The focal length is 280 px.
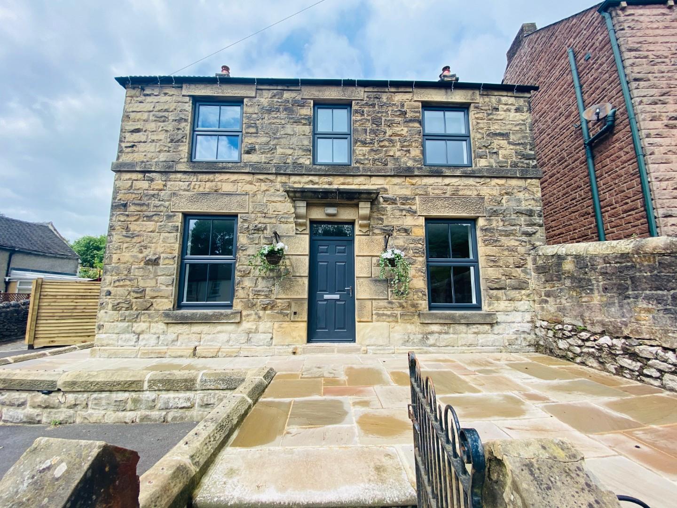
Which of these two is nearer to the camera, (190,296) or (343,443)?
(343,443)

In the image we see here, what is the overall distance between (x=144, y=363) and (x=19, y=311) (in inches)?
363

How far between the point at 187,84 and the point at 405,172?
4.85 m

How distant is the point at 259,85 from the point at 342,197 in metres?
3.03

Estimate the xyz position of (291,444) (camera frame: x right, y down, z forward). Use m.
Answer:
(-0.35, 1.43, 2.14)

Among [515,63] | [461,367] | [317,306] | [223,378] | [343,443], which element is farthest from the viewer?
[515,63]

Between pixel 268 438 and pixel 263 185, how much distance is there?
176 inches

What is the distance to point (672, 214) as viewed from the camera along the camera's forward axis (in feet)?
16.5

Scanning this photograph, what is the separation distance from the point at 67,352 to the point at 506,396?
7613 mm

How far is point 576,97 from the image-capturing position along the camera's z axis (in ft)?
22.3

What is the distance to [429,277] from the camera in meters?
5.52

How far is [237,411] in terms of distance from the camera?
2500 millimetres

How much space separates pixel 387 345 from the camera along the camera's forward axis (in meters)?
5.17

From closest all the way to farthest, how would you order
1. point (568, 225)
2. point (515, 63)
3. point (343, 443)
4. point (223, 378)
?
point (343, 443), point (223, 378), point (568, 225), point (515, 63)

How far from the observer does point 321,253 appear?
5.53m

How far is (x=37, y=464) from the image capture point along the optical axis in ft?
3.56

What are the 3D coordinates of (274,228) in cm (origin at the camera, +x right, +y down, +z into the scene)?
(-124, -48, 547)

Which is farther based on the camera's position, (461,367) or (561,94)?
(561,94)

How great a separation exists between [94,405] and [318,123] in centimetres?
588

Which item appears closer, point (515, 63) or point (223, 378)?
point (223, 378)

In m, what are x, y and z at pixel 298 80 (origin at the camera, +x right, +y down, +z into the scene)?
(-0.82, -3.58, 5.88)

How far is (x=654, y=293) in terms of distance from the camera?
3.57 m

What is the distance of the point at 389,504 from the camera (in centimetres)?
158
